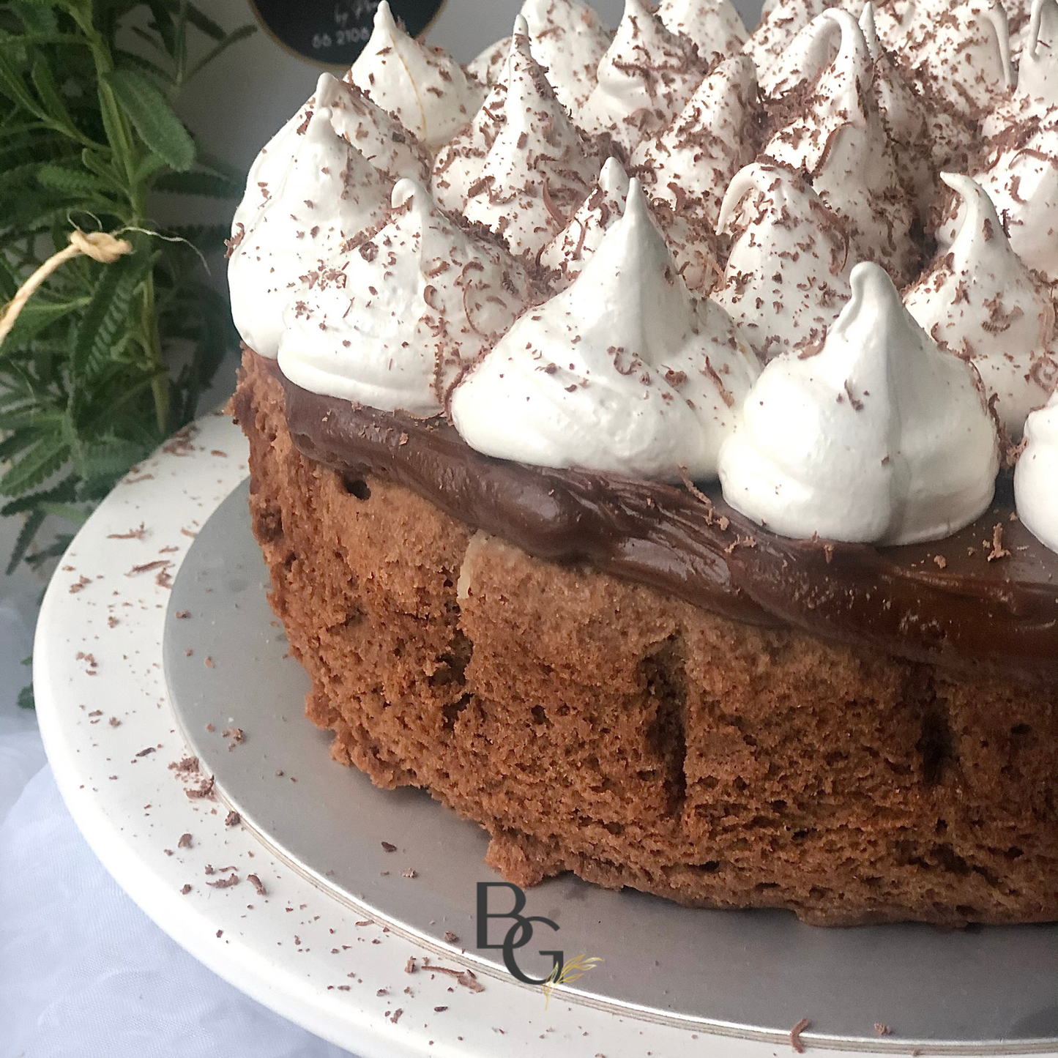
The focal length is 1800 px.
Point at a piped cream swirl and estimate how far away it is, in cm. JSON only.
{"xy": [863, 434], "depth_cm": 26.4}
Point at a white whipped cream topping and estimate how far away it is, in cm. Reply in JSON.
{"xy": [611, 368], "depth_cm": 27.8}
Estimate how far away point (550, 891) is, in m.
0.314
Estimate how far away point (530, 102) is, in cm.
35.2
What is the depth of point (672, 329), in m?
0.284
